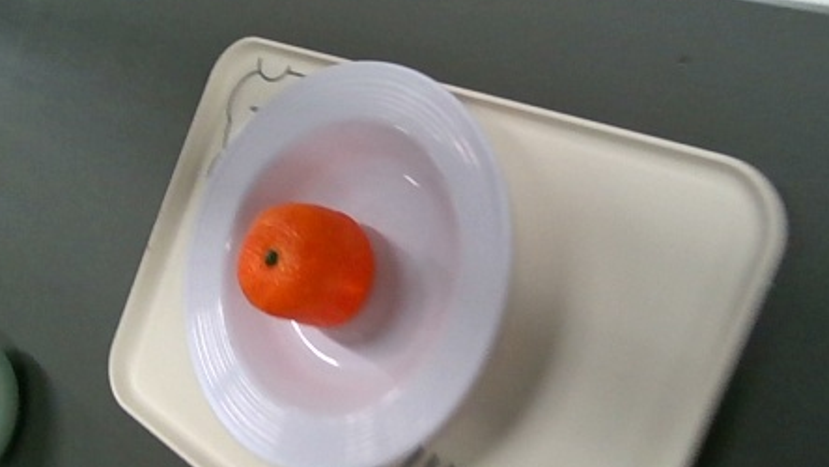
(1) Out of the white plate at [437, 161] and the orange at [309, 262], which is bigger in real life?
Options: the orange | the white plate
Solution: the white plate
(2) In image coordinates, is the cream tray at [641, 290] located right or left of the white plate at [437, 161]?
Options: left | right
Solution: right
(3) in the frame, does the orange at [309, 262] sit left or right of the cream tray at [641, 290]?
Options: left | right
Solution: left
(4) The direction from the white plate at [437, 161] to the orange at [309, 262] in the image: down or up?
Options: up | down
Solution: down
